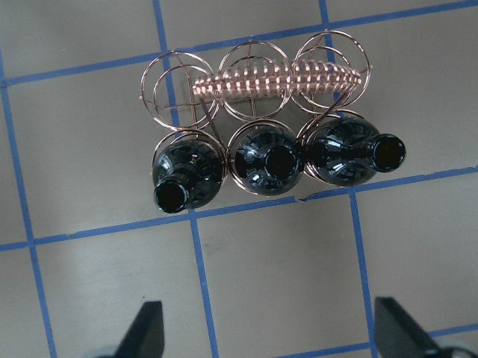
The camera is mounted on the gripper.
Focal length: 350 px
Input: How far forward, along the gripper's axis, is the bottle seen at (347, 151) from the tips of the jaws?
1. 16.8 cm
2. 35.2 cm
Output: 1
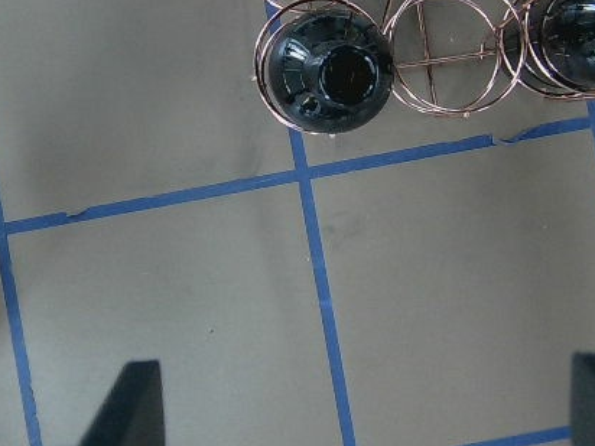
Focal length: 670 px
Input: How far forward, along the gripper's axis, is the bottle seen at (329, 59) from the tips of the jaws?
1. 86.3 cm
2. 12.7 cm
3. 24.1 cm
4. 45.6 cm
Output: 2
